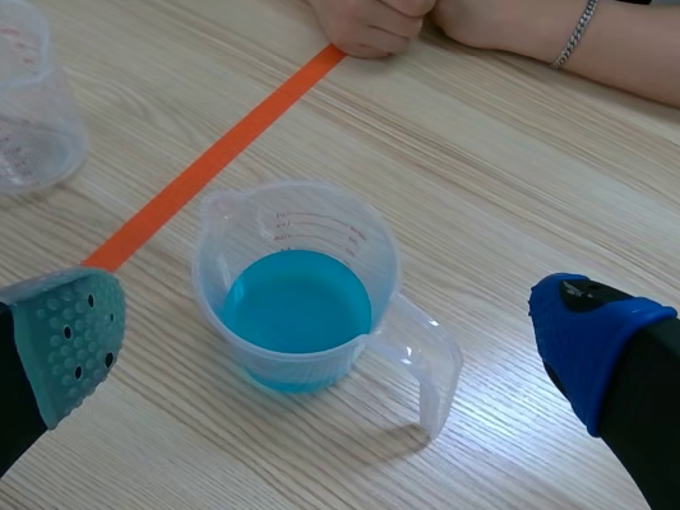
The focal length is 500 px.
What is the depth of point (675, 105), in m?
0.44
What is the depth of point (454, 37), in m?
0.44
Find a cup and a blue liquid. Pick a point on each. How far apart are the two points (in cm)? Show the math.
Cup: pixel (22, 133), depth ≈ 27.6 cm
Blue liquid: pixel (296, 302), depth ≈ 28.9 cm
Gap across the image ≈ 18.0 cm
Depth gap = 28.9 - 27.6 = 1.3 cm
Total distance = √(gap across the image² + depth gap²) = √(18.0² + 1.3²) = 18.0 cm
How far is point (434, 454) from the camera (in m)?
0.28
